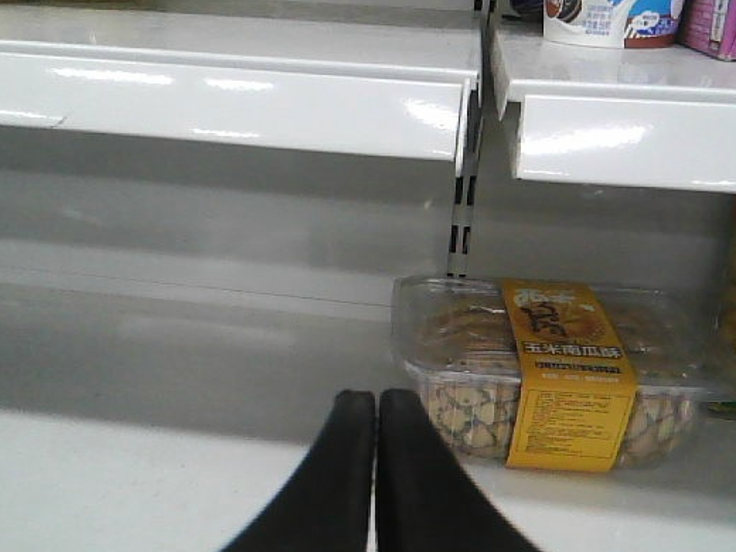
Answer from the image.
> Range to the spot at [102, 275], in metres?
0.736 metres.
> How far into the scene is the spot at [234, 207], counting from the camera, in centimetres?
67.9 centimetres.
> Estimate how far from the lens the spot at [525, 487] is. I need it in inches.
19.1 inches.
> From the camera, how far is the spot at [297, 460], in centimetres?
51.2 centimetres.
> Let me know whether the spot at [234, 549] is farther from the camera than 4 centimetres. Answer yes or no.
Yes.
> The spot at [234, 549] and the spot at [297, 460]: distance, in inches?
17.9 inches.
